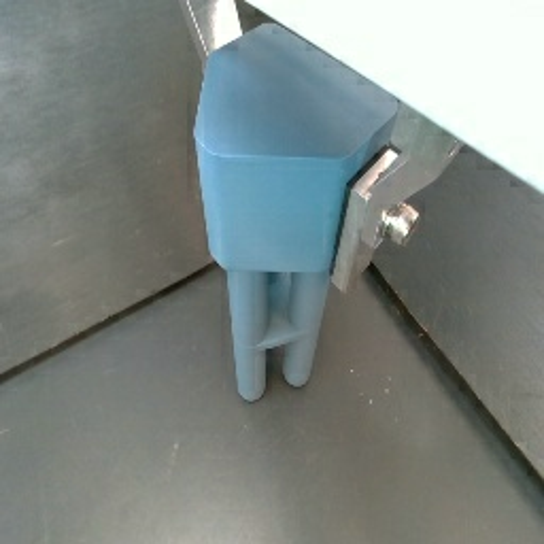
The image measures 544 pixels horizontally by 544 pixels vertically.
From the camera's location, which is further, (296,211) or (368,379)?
(368,379)

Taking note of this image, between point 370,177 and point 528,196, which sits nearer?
point 370,177

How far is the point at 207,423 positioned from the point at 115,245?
117 millimetres

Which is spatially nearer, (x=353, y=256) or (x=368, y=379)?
(x=353, y=256)

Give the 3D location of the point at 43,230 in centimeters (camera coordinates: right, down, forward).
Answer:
(-15.2, -2.3, 22.5)

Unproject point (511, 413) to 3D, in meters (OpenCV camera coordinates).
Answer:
(0.144, 0.061, 0.193)

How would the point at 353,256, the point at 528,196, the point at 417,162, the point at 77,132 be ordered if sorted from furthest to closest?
the point at 77,132, the point at 528,196, the point at 353,256, the point at 417,162

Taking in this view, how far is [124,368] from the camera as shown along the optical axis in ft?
0.763

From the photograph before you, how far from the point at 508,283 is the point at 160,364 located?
0.754 ft

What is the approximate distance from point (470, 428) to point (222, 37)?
0.723ft

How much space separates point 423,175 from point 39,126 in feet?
0.782

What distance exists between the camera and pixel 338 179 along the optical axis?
0.363ft

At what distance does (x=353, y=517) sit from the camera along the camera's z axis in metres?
0.185

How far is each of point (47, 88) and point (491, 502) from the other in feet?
1.102

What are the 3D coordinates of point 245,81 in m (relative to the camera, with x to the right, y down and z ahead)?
(-0.008, -0.057, 0.130)

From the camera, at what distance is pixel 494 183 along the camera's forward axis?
0.700 ft

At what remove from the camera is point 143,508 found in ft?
0.620

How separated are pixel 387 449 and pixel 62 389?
21.6 cm

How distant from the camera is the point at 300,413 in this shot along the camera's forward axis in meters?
0.215

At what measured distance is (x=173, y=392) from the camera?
0.733 ft

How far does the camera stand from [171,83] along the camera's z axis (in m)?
0.247

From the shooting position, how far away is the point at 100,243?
0.782ft

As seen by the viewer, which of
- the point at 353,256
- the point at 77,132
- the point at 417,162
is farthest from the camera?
the point at 77,132
